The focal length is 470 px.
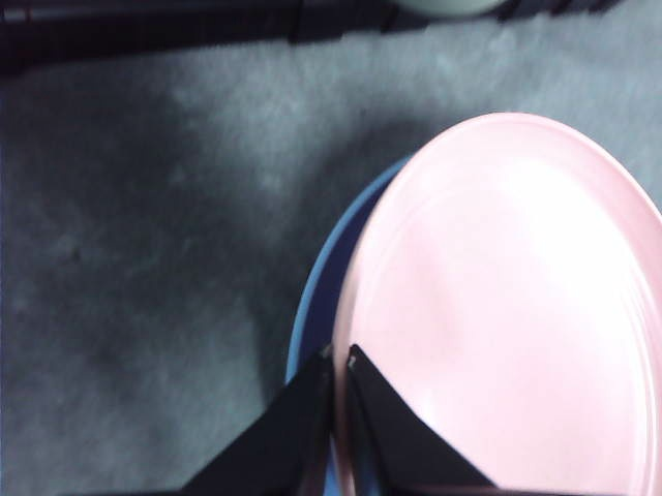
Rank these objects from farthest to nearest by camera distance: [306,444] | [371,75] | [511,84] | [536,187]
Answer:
[511,84] → [371,75] → [536,187] → [306,444]

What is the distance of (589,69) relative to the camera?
10.98 inches

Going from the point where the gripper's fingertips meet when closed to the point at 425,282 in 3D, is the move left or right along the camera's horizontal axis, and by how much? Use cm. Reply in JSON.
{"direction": "right", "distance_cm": 2.6}

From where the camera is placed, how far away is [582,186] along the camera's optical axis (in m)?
0.20

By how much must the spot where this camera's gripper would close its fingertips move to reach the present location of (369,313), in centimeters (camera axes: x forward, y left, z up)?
(0.8, -0.8, 1.1)

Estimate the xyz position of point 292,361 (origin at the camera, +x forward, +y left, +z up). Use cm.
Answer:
(17.0, 1.7, -4.1)

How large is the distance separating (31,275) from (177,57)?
95 millimetres

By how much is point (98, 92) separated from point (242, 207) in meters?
0.06

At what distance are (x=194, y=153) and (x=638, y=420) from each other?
212 millimetres

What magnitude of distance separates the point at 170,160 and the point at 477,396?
134 mm

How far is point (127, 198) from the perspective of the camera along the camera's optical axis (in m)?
0.17

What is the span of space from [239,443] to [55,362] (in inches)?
3.96

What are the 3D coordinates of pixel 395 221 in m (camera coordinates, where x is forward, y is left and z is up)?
(0.141, -0.017, 0.008)

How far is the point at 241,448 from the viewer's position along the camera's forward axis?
78 millimetres

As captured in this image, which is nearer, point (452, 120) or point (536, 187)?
point (536, 187)

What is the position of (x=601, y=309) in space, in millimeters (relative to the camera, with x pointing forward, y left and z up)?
(201, -112, -26)

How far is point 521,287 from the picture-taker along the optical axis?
0.572ft

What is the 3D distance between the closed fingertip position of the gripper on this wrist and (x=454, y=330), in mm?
44

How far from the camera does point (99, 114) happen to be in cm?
16.6

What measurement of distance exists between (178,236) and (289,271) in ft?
0.14

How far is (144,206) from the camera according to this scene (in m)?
0.17

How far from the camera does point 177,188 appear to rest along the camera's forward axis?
173 mm

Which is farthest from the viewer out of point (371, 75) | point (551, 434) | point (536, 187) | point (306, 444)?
point (371, 75)

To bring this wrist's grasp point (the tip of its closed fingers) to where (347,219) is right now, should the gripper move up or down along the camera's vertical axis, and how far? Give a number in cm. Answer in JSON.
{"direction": "up", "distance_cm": 4.0}

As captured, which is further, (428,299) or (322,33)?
(322,33)

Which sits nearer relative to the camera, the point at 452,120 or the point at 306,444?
the point at 306,444

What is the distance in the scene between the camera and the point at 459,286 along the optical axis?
155mm
